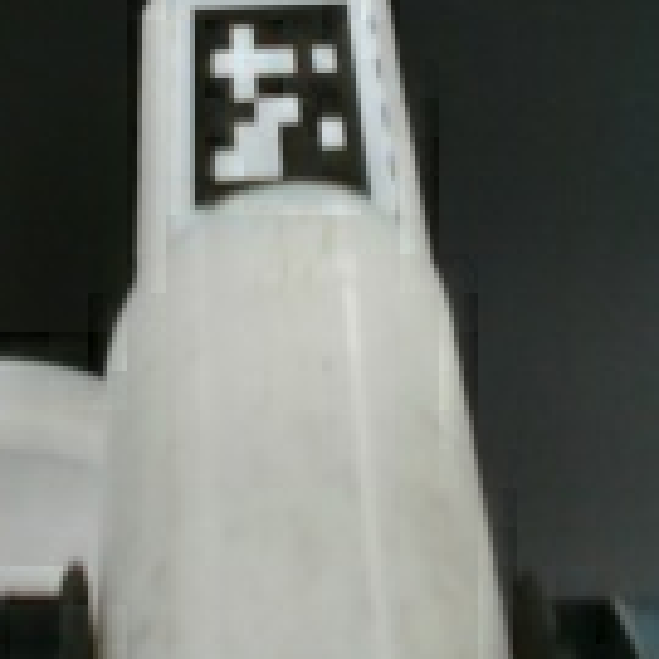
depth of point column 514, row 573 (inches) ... 6.7
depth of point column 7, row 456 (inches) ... 5.9
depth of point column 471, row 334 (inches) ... 7.1
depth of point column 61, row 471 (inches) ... 5.9
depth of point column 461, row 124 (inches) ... 7.6
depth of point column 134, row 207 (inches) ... 6.9
